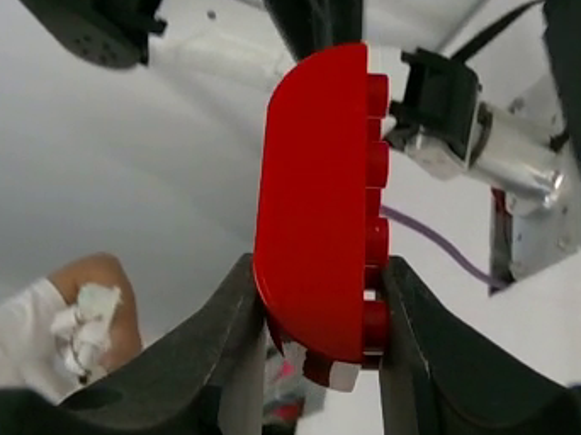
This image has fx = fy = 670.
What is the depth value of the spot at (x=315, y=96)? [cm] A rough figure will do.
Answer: 13cm.
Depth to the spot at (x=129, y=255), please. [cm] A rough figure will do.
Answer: 173cm.
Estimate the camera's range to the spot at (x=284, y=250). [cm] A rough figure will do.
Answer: 11cm.
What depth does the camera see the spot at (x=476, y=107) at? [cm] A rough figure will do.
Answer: 53cm.
